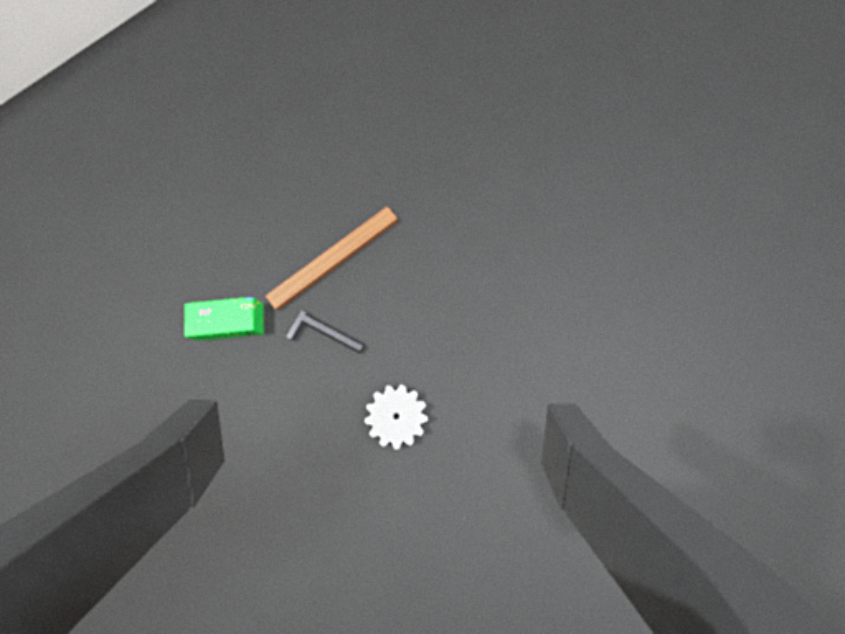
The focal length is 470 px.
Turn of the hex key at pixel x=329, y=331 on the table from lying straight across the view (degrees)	28
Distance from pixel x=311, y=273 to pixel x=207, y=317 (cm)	9
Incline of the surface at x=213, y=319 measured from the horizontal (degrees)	0
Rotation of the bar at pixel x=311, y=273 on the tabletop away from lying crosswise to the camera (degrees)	38
